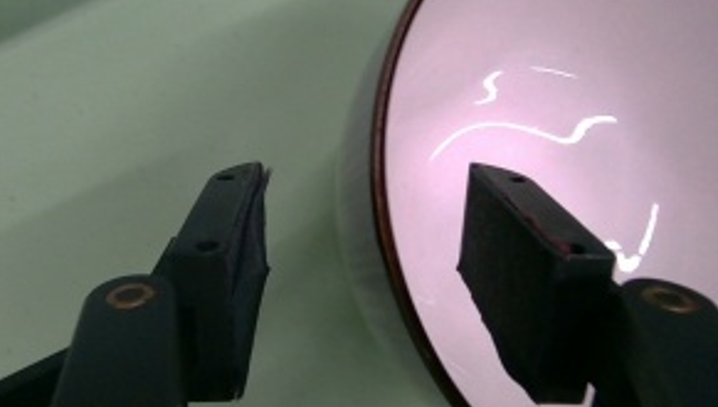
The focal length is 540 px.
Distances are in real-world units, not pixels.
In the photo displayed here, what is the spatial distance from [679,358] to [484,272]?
43 millimetres

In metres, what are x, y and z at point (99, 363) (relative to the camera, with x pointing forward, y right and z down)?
(0.060, -0.030, 0.019)

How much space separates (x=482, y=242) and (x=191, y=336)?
62mm

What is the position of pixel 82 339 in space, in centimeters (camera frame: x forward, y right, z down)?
(6.4, -3.4, 1.7)

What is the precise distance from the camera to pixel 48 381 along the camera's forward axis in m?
0.07

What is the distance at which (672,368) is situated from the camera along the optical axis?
0.07m

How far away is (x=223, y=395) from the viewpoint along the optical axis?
0.08 metres

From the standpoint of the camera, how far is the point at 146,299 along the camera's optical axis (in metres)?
0.07

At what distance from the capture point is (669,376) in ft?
0.22

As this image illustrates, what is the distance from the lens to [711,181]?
194 millimetres

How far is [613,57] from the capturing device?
0.19m

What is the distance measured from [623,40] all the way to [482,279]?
4.63 inches

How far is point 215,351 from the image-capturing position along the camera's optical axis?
79mm

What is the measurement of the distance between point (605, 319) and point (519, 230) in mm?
19

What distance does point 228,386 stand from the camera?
81 millimetres

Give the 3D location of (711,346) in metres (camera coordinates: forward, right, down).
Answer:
(0.073, 0.045, 0.018)
